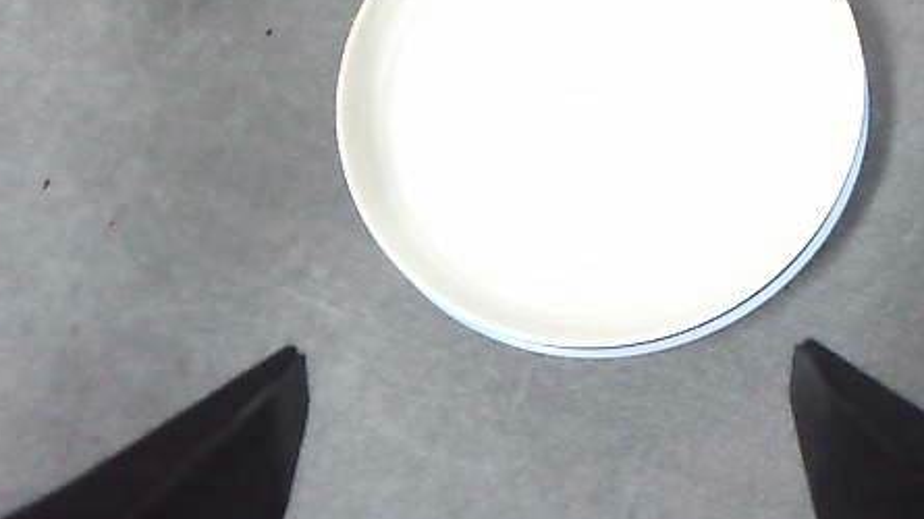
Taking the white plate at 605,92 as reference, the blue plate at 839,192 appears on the right side in the photo.
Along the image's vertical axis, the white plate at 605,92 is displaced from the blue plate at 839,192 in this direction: up.
